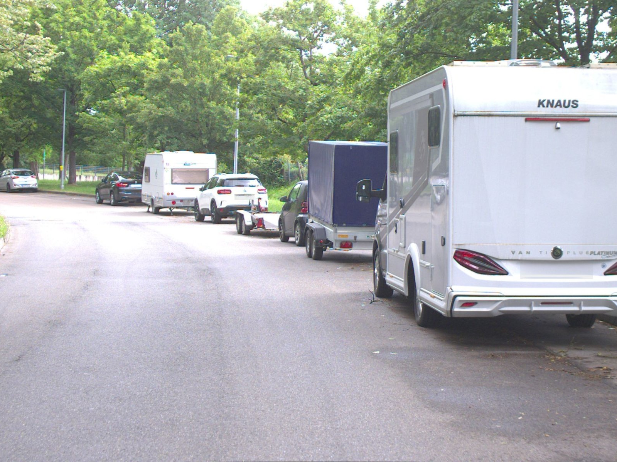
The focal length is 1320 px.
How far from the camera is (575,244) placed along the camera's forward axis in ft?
41.9

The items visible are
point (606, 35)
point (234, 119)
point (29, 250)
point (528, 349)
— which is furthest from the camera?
point (234, 119)

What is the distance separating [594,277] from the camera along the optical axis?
42.2 feet

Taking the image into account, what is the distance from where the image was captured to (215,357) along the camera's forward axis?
12051 millimetres

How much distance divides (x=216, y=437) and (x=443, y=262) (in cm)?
589

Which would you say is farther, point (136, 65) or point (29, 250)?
point (136, 65)

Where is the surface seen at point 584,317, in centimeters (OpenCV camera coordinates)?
(315, 99, 1507)

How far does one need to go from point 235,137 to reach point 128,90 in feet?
26.9

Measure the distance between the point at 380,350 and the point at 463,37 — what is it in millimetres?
12479

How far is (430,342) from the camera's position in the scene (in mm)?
13414

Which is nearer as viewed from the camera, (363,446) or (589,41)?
(363,446)

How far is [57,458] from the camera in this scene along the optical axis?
7565mm

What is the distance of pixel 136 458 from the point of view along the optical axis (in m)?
7.63

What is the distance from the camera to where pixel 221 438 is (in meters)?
8.32

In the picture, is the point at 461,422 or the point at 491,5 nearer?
the point at 461,422

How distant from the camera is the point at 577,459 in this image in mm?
7665

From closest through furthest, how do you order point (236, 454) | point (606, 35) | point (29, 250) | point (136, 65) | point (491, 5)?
1. point (236, 454)
2. point (491, 5)
3. point (606, 35)
4. point (29, 250)
5. point (136, 65)

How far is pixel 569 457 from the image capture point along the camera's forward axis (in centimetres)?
778

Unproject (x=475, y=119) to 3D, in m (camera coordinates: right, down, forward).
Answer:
(1.60, -1.06, 12.69)

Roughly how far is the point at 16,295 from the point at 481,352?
827 cm

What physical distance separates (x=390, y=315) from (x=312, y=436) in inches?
310

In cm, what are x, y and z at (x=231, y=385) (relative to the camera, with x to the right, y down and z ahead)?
(-61, 121, 1046)

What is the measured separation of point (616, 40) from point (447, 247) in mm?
14255
